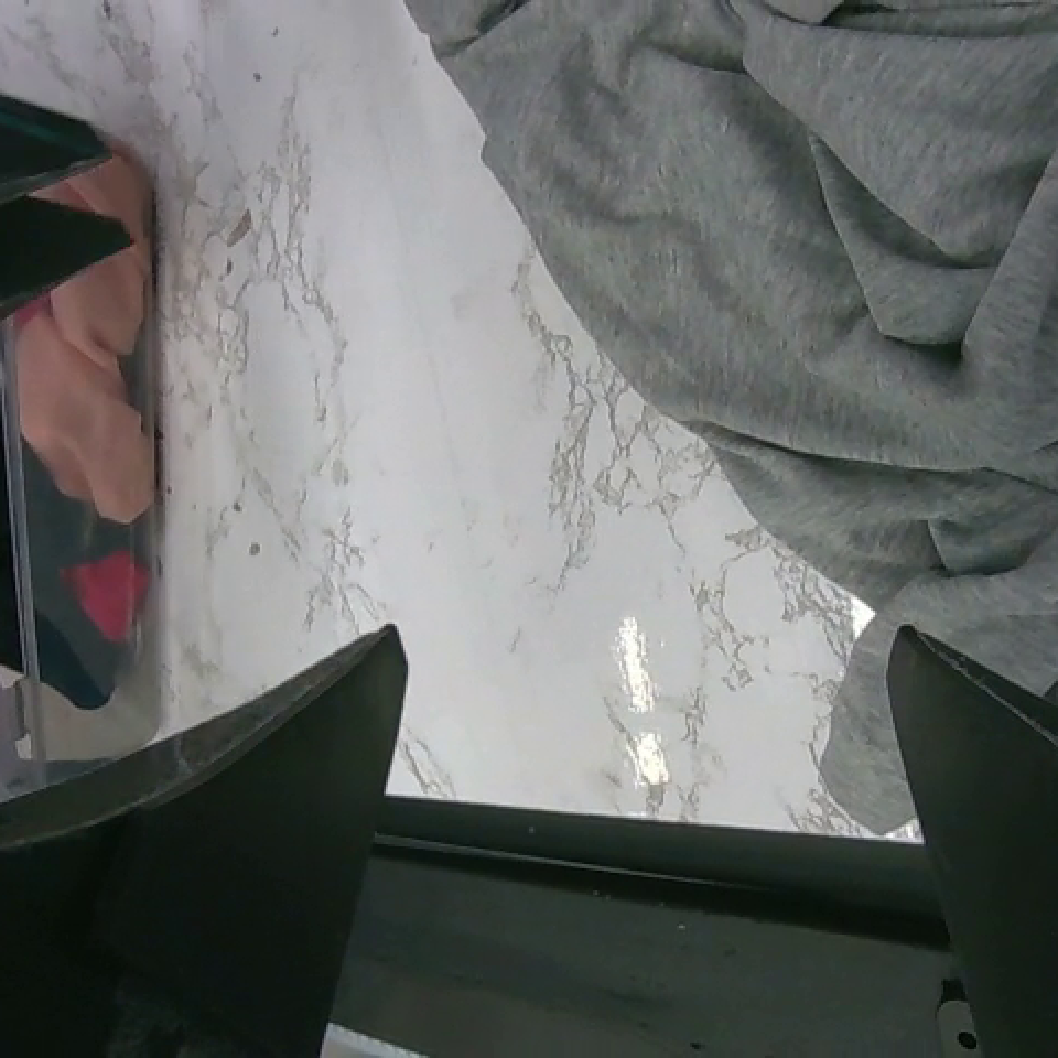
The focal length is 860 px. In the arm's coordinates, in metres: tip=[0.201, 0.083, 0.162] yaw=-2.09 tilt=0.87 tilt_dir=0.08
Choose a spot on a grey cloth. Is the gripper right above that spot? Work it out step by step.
Grey cloth: at (990, 281)
Going straight down, the gripper lands at: (888, 533)
Error right in the image ≈ 0.031 m
Error up in the image ≈ 0.069 m
Image right, in the arm's axes = (cos(yaw), sin(yaw)) = (cos(-2.09), sin(-2.09)) = (-0.496, -0.868)
Image up, in the arm's axes = (-sin(yaw), cos(yaw)) = (0.868, -0.496)
Move = error right × image right + error up × image up = 0.031 × (-0.496, -0.868) + 0.069 × (0.868, -0.496) = (0.045, -0.061) m
Target = tip + move = (0.201, 0.083) + (0.045, -0.061) = (0.246, 0.022) m
Distance to move = √(0.045² + (-0.061)²) = 0.076 m
Lined up (within 0.02 m)? 0.076 ≥ 0.02, so no
